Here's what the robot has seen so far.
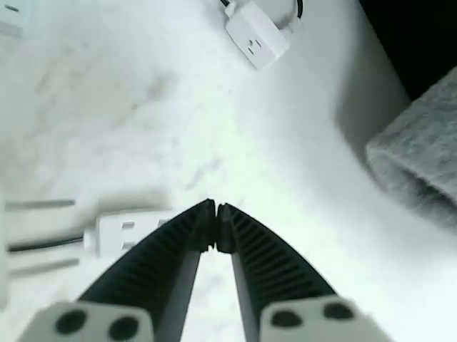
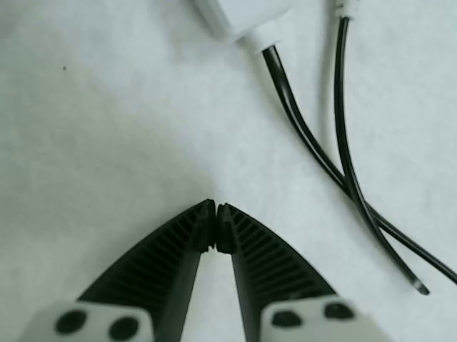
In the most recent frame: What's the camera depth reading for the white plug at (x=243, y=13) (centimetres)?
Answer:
10.7 cm
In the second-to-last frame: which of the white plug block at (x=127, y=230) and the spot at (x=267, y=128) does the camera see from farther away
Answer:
the spot at (x=267, y=128)
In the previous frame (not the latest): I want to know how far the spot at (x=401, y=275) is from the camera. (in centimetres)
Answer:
33.9 cm
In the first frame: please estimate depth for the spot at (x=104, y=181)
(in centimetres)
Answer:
22.6 cm
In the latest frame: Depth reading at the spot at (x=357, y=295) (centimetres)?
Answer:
15.5 cm
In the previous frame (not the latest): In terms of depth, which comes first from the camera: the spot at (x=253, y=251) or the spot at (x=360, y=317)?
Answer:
the spot at (x=360, y=317)
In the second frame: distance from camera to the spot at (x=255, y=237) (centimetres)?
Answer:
10.9 cm
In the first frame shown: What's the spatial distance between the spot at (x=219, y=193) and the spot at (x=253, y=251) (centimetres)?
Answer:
16.1 cm
